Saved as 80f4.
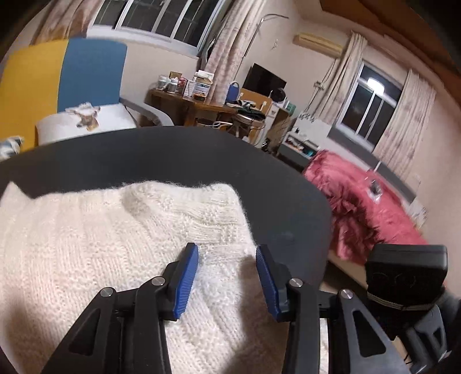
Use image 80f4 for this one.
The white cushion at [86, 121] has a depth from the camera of 52 centimetres.
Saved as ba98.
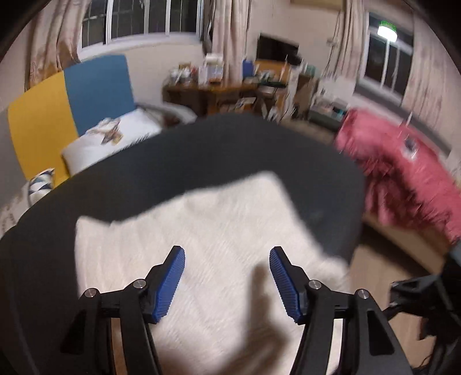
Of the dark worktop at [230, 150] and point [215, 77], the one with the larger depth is point [215, 77].
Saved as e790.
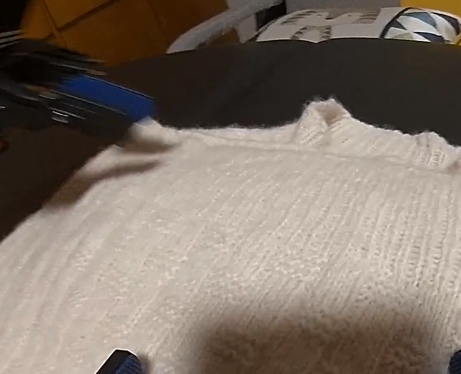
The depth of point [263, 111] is 34 centimetres.
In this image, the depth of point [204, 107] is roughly 40 centimetres.
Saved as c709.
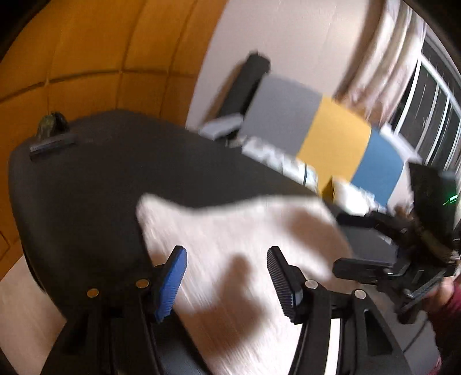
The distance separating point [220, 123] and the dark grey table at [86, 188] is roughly 75 centimetres.
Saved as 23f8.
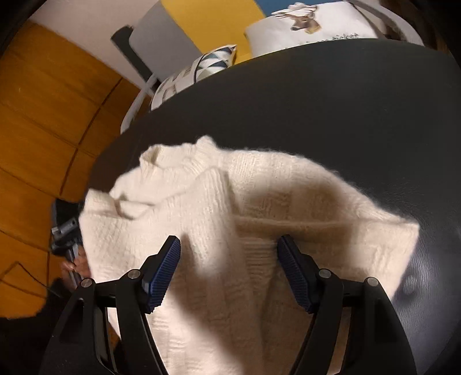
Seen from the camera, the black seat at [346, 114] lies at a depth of 13 centimetres.
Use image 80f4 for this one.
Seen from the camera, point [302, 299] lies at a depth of 6 centimetres.
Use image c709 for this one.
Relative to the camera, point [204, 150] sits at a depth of 49 centimetres.
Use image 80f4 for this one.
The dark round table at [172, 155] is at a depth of 37 centimetres.
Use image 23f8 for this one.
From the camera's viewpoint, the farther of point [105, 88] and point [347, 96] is point [105, 88].
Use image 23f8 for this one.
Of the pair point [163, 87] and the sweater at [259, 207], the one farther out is point [163, 87].
